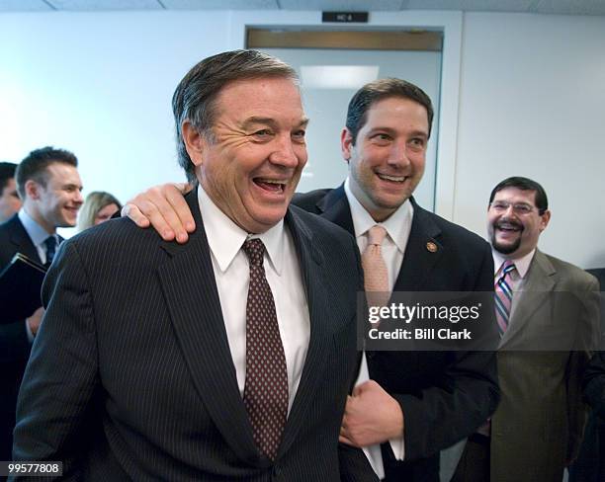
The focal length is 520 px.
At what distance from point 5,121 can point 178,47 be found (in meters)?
1.20

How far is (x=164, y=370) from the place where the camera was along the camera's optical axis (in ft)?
2.47

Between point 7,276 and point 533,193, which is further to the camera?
point 533,193

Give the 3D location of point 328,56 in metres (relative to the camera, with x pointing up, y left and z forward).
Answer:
(1.00, -0.14, 2.80)

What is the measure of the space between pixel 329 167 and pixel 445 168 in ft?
1.94

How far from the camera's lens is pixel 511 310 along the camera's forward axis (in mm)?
1656

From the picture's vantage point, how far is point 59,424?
0.77 meters

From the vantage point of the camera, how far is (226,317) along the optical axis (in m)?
0.83

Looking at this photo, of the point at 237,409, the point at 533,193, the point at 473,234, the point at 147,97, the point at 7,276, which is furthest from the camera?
the point at 147,97

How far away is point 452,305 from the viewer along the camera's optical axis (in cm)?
127

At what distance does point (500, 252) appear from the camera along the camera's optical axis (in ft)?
5.52

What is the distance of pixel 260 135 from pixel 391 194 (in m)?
0.44

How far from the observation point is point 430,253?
119 cm

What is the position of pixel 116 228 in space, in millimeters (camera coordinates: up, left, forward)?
(20, 296, 820)

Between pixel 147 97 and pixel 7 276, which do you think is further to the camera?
pixel 147 97

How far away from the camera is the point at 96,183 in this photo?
10.0ft

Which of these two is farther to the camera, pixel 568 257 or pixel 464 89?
pixel 464 89

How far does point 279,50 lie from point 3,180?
153 centimetres

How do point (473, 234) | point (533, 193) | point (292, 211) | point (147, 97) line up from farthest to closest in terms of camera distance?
point (147, 97) → point (533, 193) → point (473, 234) → point (292, 211)

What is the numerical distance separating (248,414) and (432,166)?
199 centimetres

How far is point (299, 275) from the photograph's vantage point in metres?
0.94

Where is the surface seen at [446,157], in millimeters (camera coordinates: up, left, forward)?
(391, -673, 2416)

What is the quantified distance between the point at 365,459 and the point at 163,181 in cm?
233
